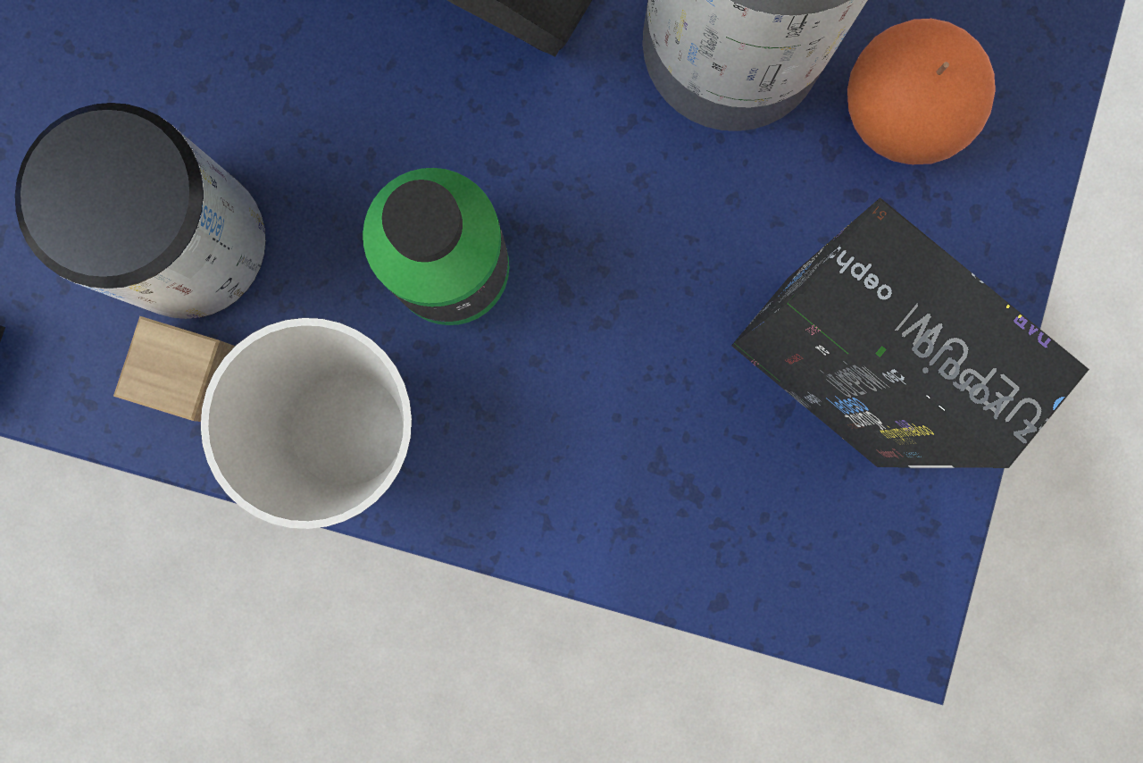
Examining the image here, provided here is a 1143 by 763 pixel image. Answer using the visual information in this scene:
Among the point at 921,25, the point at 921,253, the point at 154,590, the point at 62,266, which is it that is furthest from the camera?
the point at 154,590

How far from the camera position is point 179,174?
0.490 meters

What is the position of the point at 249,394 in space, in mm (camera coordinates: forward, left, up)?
(533, 137, -5)

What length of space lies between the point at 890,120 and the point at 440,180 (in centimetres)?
20.2

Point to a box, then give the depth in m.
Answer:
(909,351), 0.415 m

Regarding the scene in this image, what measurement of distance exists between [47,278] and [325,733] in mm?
852

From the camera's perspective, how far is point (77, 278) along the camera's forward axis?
19.28 inches

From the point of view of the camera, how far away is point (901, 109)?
549 millimetres

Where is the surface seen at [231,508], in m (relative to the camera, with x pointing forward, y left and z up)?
(1.353, 0.366, -0.137)

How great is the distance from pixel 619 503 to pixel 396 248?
178 mm

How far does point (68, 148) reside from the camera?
0.491 metres

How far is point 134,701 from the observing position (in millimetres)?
1339

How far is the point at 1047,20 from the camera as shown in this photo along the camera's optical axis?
607 millimetres

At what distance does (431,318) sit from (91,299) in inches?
6.56

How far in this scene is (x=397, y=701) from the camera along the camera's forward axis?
4.394 ft

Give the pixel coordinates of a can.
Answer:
(138, 213)

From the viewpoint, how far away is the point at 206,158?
523mm

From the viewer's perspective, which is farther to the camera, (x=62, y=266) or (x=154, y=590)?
(x=154, y=590)

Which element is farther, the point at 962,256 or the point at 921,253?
the point at 962,256
